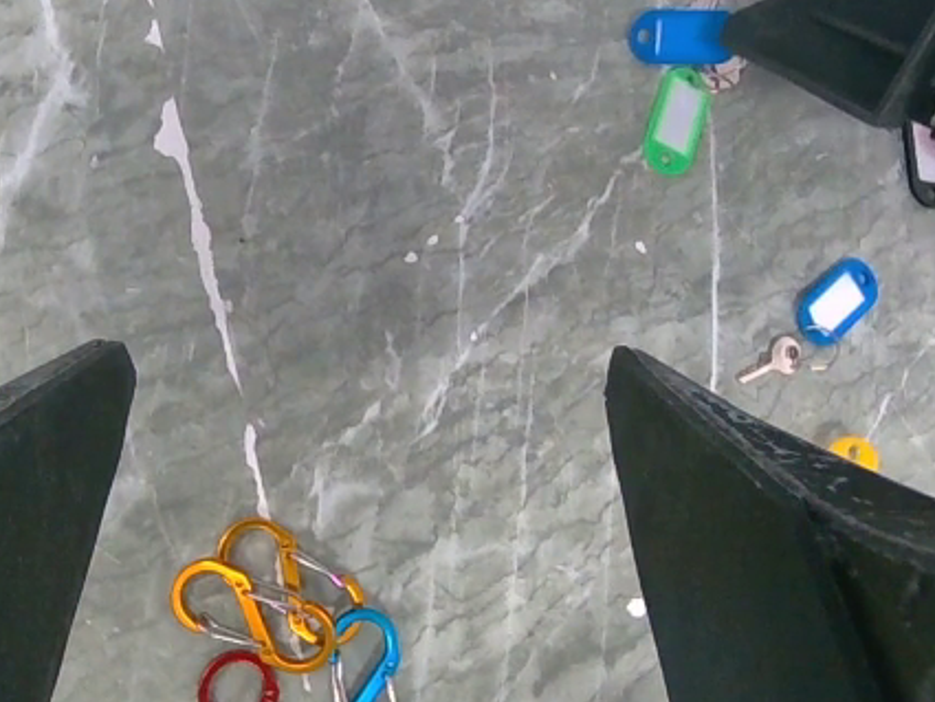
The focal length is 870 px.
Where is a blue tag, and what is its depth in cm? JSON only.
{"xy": [669, 36], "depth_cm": 35.0}
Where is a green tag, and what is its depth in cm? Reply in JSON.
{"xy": [678, 113], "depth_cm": 35.1}
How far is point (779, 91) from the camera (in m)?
0.372
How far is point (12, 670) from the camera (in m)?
0.107
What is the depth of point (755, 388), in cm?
33.3
